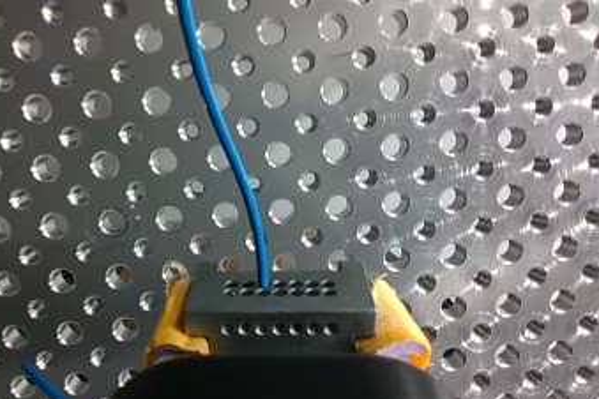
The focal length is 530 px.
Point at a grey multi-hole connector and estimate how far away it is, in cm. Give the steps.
Position in the image: (303, 316)
Edges: (186, 309), (373, 307)
Apparent size = sqrt((373 - 186)**2 + (309 - 307)**2) = 187 px
True size ~ 3.9 cm
Depth = focal length * true size / apparent size = 530 * 3.9 / 187 = 11.1 cm
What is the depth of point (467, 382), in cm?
20.3
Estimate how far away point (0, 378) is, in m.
0.198
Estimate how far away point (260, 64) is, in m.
0.178
